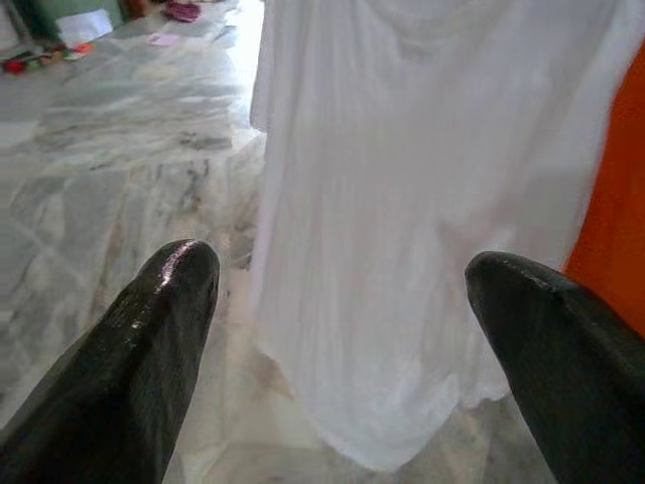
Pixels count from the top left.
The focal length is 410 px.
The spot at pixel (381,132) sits 387 mm from the camera.
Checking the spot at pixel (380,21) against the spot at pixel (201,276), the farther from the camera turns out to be the spot at pixel (380,21).
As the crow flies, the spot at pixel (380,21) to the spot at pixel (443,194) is 159 mm.
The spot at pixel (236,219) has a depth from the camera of 1049 mm.
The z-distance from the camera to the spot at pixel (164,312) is 70 mm.
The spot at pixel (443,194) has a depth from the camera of 369 mm.
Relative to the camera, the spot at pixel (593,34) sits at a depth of 242 mm.
